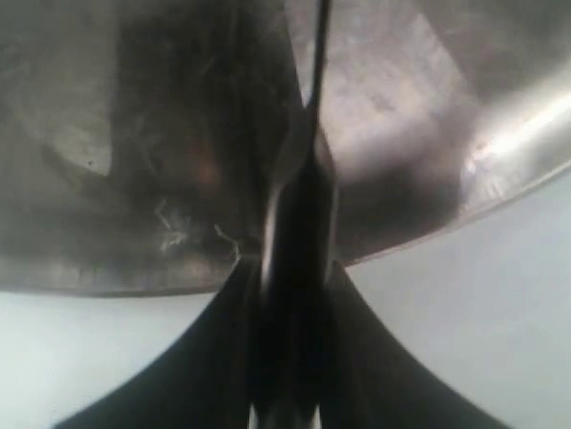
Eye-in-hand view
I want to know how far pixel (454, 420) is from the camera.
Approx. 59 mm
I want to know how far pixel (42, 416) is from the camera.
Approx. 168 mm
I want to know how far pixel (69, 365) is from the camera.
Approx. 155 mm
